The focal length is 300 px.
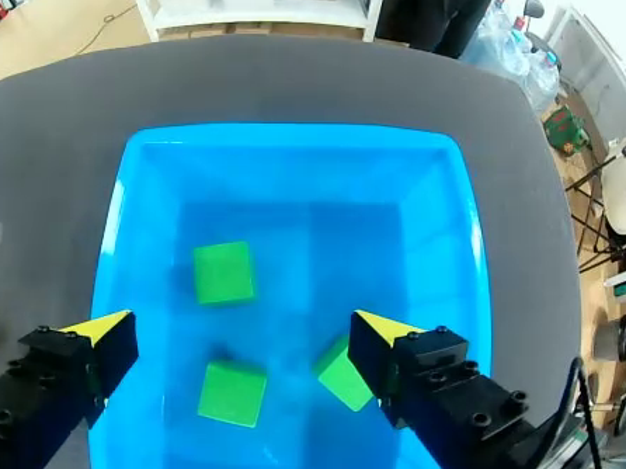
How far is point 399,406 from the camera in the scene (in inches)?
3.20

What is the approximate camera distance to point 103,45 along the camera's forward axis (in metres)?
1.13

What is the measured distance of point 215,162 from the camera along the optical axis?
139 mm

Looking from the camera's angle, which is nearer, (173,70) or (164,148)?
(164,148)

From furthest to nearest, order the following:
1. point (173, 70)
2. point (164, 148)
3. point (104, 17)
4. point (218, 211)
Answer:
point (104, 17) > point (173, 70) > point (218, 211) > point (164, 148)

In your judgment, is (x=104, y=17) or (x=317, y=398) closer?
(x=317, y=398)

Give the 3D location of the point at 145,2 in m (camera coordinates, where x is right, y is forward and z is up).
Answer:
(-0.720, 0.892, 1.085)

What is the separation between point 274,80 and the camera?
0.23 meters

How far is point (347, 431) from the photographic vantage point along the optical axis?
15.4 centimetres

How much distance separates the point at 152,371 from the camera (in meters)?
0.14

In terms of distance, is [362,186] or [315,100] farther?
[315,100]

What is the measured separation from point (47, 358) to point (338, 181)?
0.16 metres

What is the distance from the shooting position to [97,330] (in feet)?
0.26

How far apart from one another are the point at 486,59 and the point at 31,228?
4.869ft

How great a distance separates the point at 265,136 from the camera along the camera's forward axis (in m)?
0.13

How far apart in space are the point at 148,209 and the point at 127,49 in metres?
0.24

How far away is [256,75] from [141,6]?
4.420 ft

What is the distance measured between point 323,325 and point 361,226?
0.215 feet

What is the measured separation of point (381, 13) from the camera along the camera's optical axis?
1111mm

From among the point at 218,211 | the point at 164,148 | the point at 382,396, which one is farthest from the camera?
the point at 218,211

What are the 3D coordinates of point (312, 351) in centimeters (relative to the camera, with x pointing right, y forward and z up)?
(0.2, 16.6, -6.9)

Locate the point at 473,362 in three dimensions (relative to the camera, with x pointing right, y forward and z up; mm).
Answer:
(52, 78, -40)

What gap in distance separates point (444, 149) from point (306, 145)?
6.9cm
